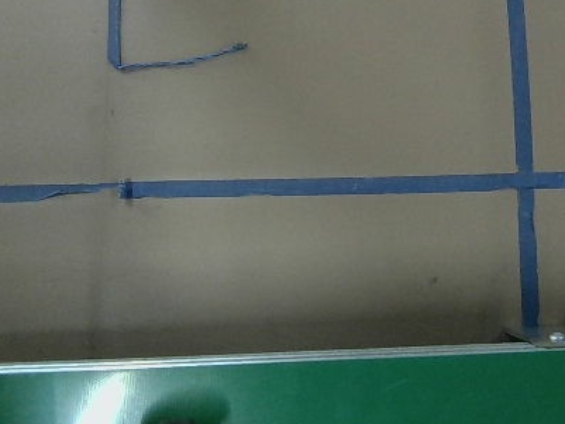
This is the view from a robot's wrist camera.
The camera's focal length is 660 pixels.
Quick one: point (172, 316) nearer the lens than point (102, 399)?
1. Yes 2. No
2
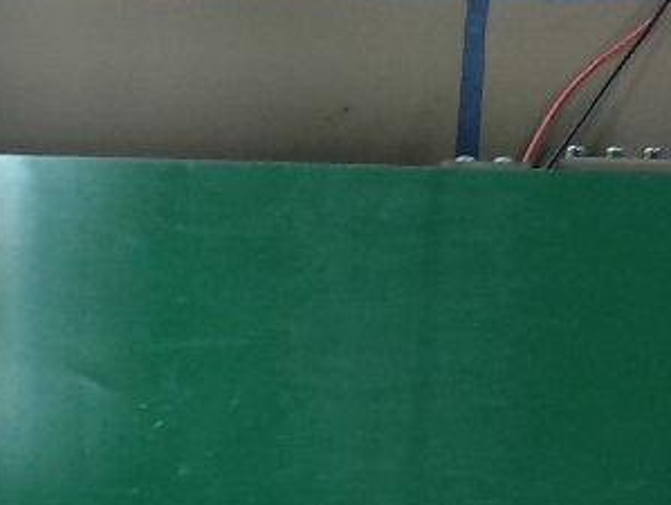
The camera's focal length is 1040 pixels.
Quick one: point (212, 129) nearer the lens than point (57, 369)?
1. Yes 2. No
2
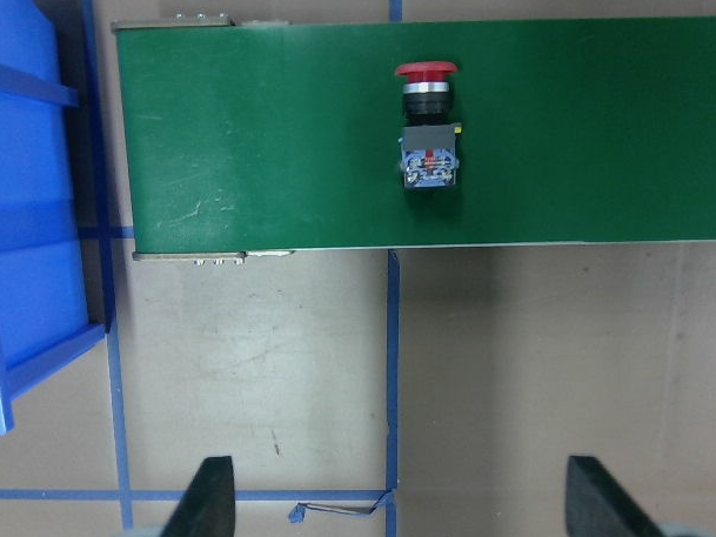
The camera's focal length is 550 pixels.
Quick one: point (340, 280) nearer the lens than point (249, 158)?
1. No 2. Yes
1
